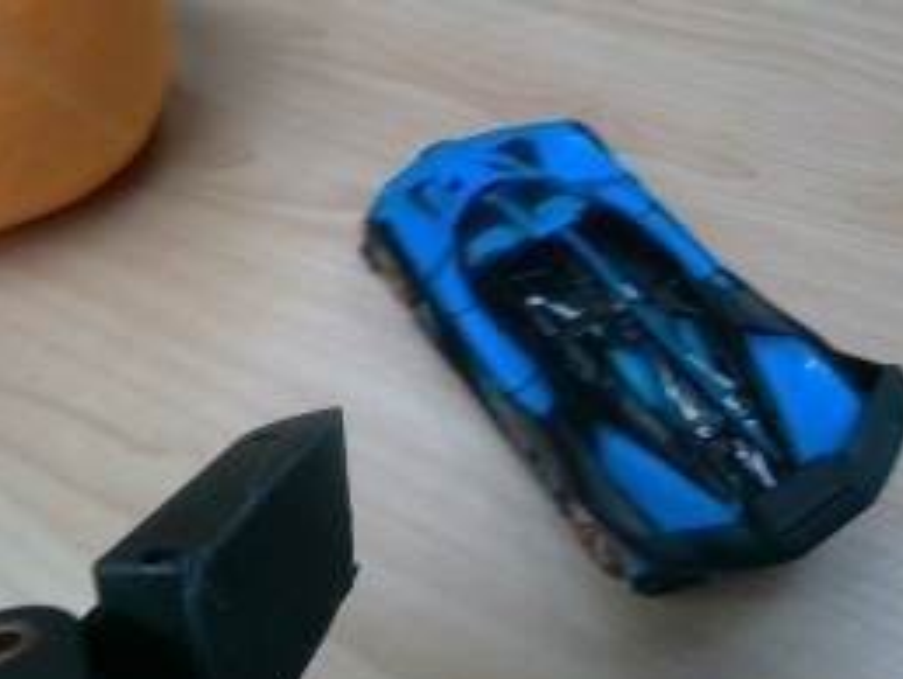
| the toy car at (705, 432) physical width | 0.065 m |
